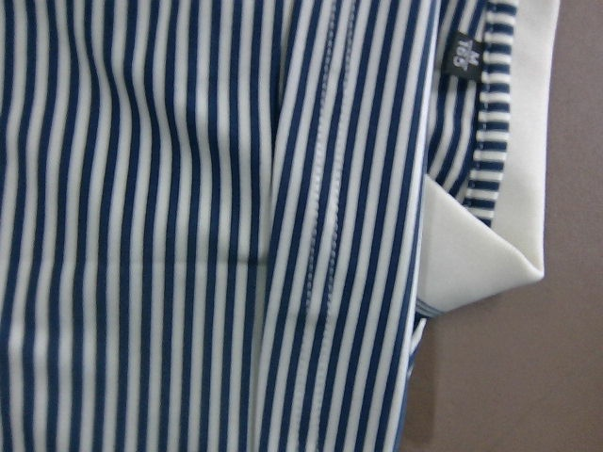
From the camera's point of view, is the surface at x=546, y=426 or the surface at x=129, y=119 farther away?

The surface at x=546, y=426

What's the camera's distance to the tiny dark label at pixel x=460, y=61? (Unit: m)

0.146 m

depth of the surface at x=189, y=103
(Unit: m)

0.130 m

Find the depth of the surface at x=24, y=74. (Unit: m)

0.126 m

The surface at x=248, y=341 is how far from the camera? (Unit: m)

0.139 m

